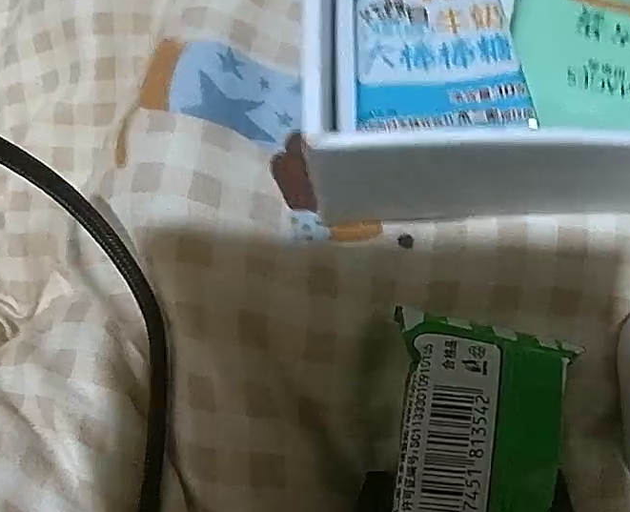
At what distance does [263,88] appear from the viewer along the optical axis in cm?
13.7

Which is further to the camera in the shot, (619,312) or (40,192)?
(40,192)

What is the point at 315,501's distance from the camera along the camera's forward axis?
0.345ft

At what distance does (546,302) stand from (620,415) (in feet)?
0.099

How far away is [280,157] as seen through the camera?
132 mm

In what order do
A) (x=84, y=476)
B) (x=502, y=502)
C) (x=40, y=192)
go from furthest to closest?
(x=40, y=192)
(x=84, y=476)
(x=502, y=502)

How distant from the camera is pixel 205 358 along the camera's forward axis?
116 mm

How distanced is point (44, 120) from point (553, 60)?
153mm

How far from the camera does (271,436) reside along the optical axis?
0.110 meters

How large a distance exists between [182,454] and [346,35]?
0.100 m

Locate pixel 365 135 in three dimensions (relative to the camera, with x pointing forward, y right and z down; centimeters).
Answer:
(9.7, 0.8, -2.0)

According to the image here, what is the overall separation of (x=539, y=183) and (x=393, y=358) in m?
0.047

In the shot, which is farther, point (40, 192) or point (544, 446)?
point (40, 192)

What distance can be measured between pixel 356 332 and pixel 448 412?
0.027 m

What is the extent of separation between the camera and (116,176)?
0.129 m

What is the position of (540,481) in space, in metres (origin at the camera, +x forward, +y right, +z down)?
(0.091, 0.038, 0.039)

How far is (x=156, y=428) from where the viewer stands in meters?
0.115

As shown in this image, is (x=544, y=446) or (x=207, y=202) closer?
(x=544, y=446)

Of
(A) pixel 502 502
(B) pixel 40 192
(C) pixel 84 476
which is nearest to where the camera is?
(A) pixel 502 502

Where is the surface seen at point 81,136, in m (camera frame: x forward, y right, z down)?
(0.173, -0.075, -0.039)

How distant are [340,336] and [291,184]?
36 millimetres

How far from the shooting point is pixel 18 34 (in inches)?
7.16

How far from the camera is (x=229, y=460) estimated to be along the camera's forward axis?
0.356 feet
